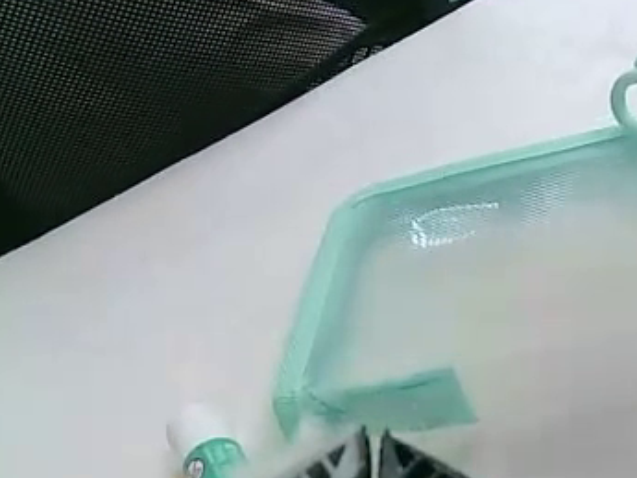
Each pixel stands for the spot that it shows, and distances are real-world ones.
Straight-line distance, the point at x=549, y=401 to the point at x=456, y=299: 56 mm.
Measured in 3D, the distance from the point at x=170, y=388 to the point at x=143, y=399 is 11 mm.
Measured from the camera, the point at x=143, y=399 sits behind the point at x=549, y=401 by 68 mm.
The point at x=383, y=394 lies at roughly 256 mm from the camera.
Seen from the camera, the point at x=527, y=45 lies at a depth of 404 mm.
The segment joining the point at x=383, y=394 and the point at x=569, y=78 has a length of 187 mm.
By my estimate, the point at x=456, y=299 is 282 mm from the camera.
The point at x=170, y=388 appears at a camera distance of 303 mm.
